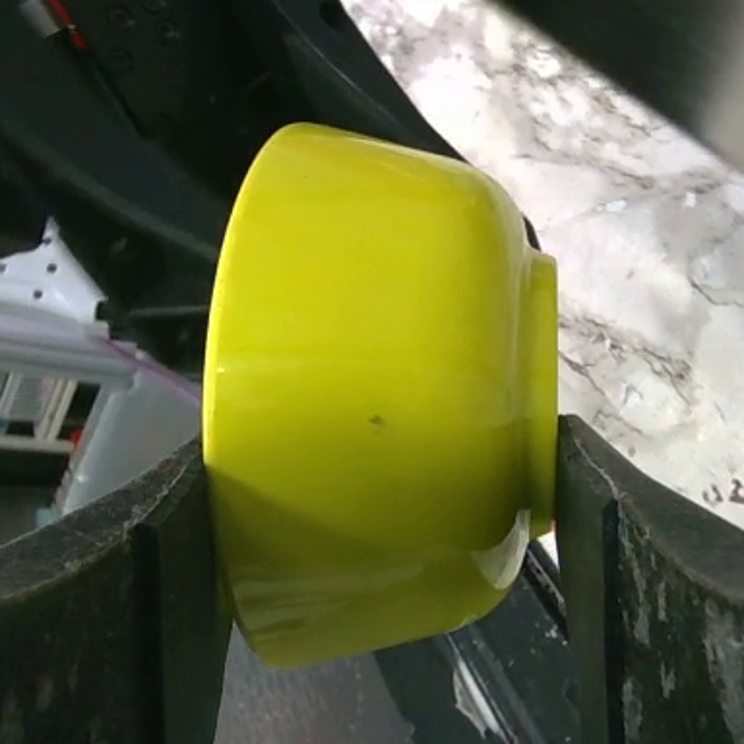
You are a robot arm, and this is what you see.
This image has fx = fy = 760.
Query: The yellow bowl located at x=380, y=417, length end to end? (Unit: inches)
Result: about 3.5 in
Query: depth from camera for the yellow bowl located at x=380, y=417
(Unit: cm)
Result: about 11.4 cm
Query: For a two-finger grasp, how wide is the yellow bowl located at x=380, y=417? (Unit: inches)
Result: about 2.3 in
